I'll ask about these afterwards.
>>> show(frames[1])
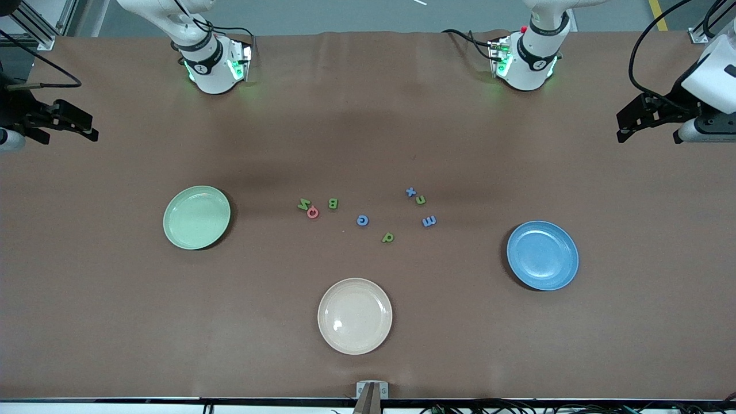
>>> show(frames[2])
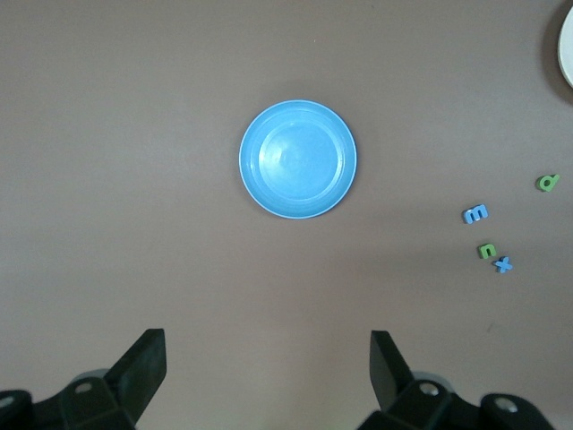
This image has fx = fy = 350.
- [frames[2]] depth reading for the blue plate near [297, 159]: 60.9 centimetres
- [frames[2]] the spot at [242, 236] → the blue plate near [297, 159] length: 17.2 centimetres
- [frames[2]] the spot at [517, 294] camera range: 62.5 centimetres
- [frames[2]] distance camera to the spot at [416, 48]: 58.1 centimetres
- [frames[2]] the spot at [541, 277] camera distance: 61.9 centimetres
